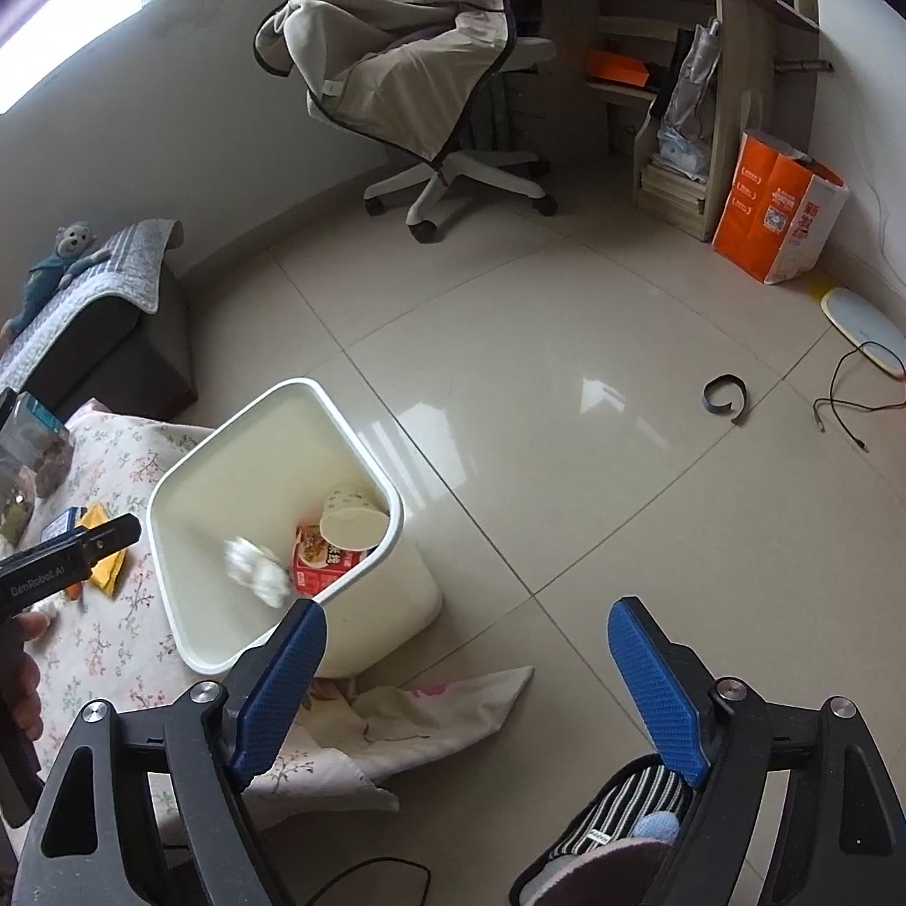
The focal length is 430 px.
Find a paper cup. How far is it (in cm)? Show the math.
Position in the image: (351, 523)
Endpoints: (330, 543), (372, 501)
Apparent span = √((372 - 330)² + (543 - 501)²) = 59 px
True span ≈ 6.8 cm
Depth = focal length · true span / apparent span = 430 · 6.8 / 59 = 49.6 cm
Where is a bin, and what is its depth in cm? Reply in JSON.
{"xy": [258, 479], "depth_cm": 43.1}
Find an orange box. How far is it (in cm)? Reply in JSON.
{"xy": [785, 203], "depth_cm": 55.4}
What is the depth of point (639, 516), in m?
0.546
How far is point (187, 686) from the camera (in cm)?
26.2
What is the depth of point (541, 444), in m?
0.623
